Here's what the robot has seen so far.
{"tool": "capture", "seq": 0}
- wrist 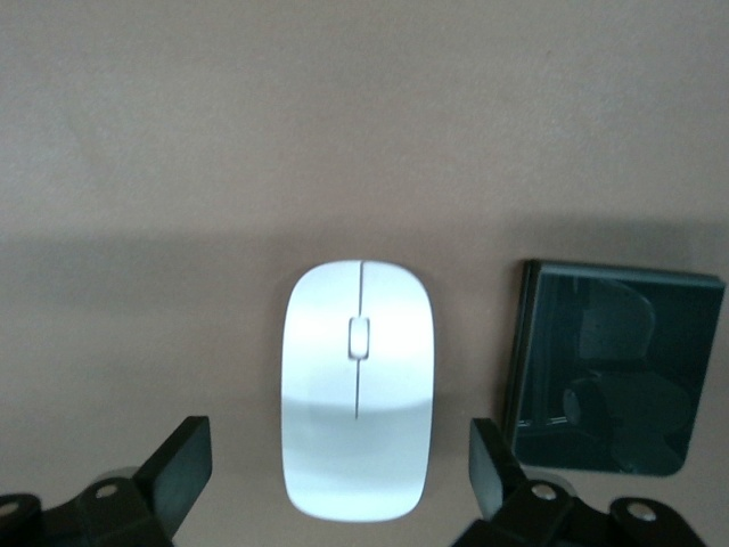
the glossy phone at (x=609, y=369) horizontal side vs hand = Right.
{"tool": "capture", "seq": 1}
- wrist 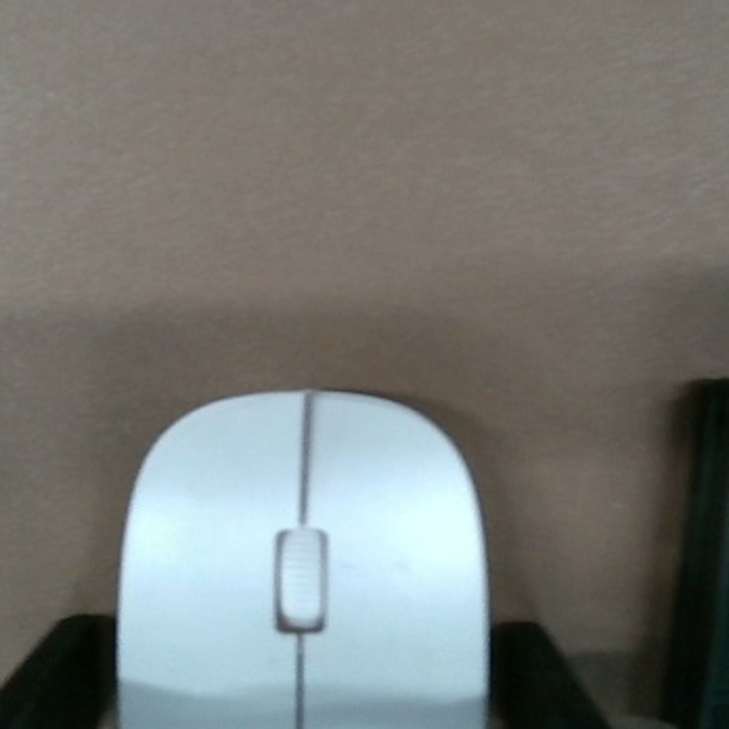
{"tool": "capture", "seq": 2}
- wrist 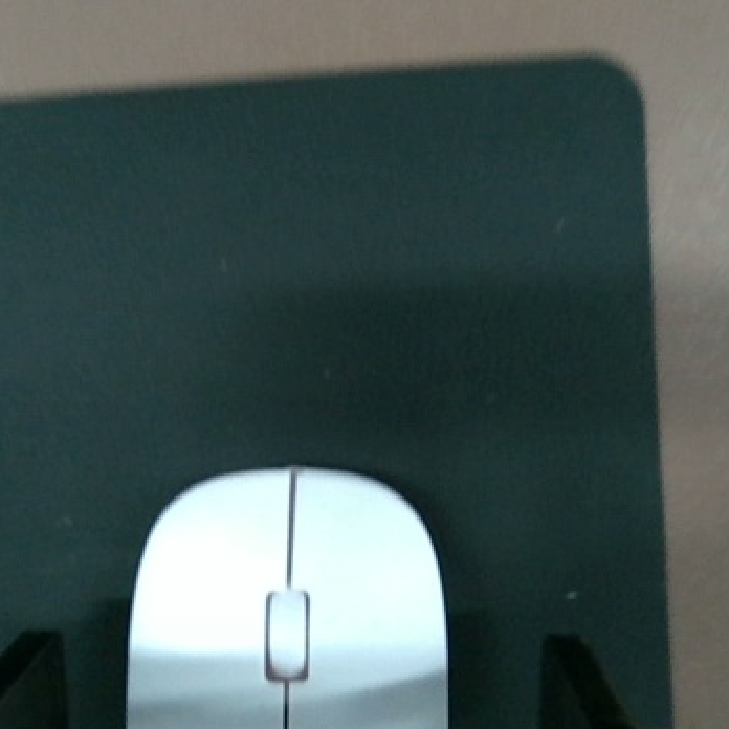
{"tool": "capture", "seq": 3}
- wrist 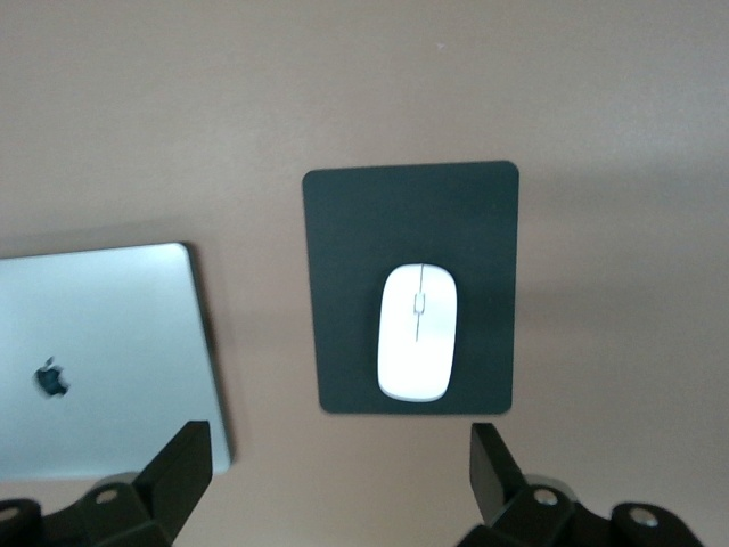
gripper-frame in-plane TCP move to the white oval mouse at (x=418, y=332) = 4.8 centimetres right, 0.6 centimetres up.
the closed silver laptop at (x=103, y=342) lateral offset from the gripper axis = 22.0 centimetres left.
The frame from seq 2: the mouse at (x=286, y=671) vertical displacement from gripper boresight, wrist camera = 1.3 centimetres up.
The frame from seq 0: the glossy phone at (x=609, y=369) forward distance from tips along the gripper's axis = 0.6 centimetres.
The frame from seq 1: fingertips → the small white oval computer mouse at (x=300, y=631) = 5.1 centimetres.
